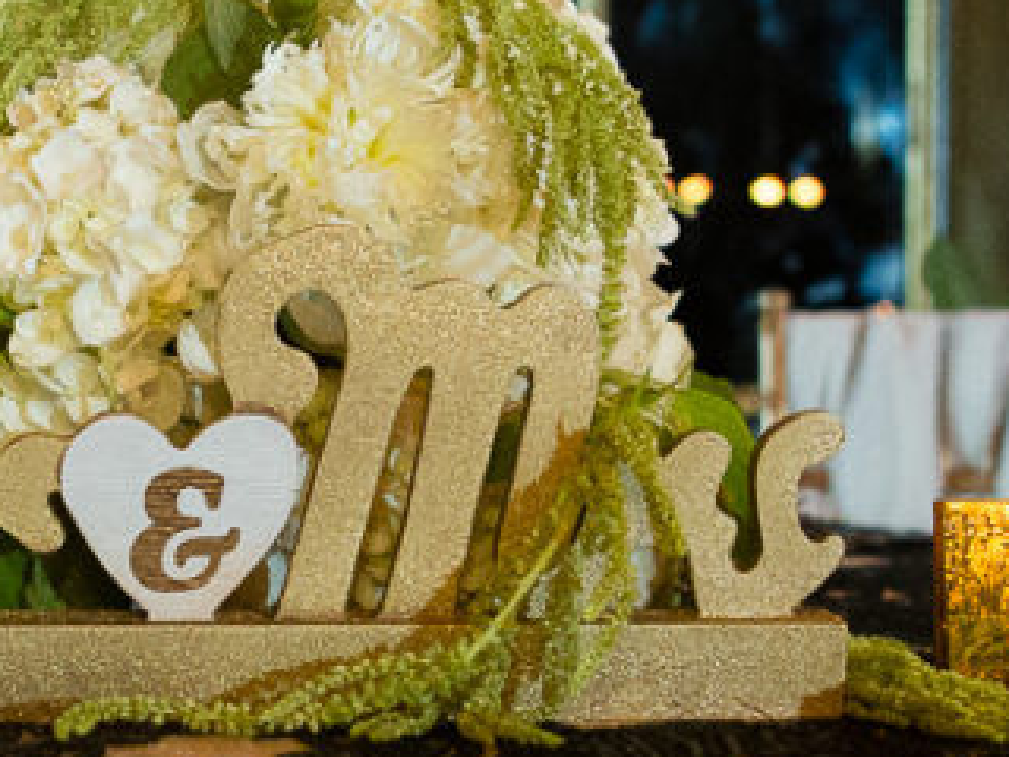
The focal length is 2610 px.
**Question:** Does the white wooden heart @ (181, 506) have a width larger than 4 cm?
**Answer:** yep

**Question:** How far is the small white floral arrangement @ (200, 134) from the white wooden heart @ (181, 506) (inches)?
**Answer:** The distance from the small white floral arrangement @ (200, 134) to the white wooden heart @ (181, 506) is 4.2 in.

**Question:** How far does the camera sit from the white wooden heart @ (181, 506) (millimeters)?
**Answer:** Looking through the camera, the white wooden heart @ (181, 506) is about 726 mm away.

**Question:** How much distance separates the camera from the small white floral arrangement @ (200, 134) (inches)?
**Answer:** From the lens, the small white floral arrangement @ (200, 134) is about 29.2 in away.

